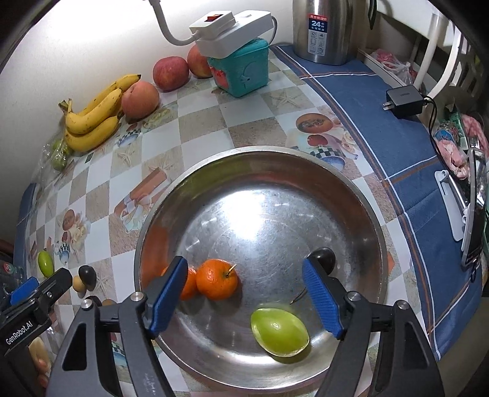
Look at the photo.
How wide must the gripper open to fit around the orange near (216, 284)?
0.035 metres
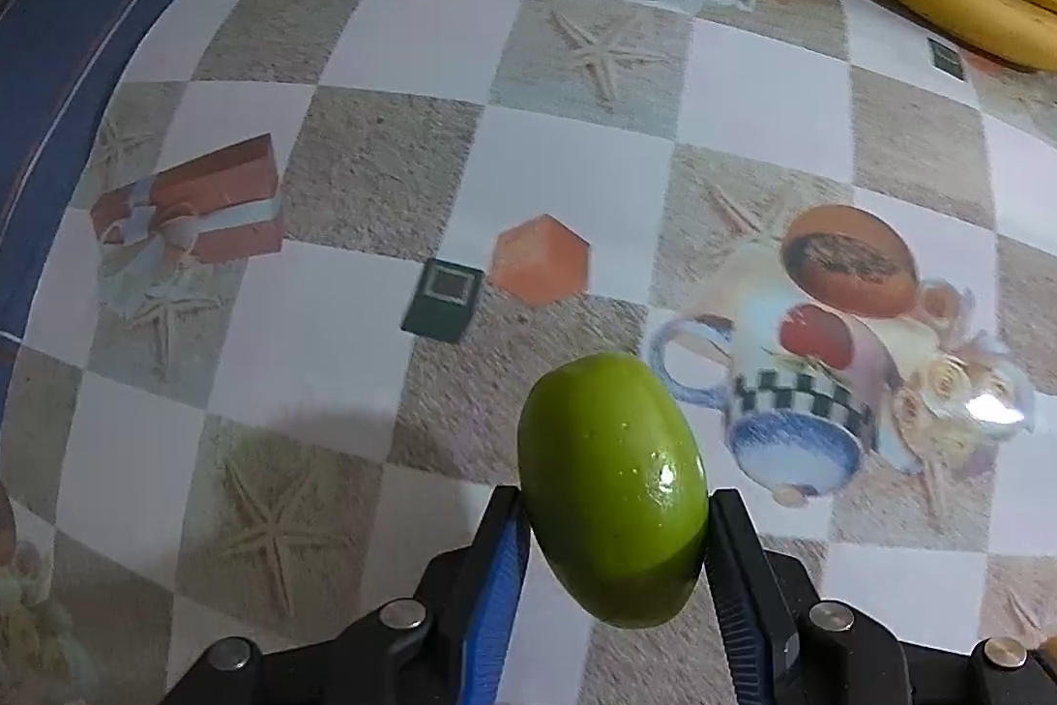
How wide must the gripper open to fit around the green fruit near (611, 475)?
0.034 metres
